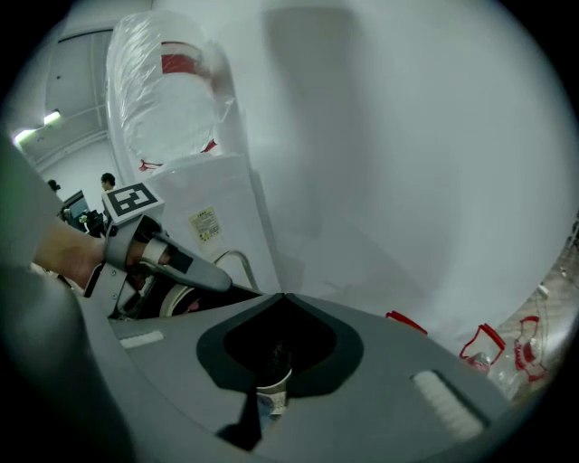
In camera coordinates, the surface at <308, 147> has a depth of 9.8 inches.
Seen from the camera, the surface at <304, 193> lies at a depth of 12.3 inches.
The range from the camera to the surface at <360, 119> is 6.9 inches.
